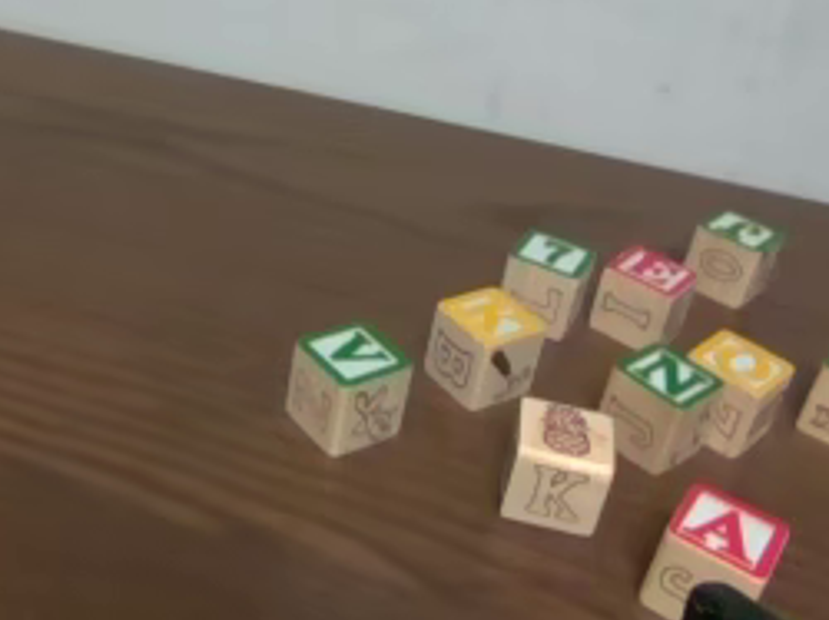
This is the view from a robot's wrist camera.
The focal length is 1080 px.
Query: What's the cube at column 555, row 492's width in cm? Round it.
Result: About 3 centimetres.
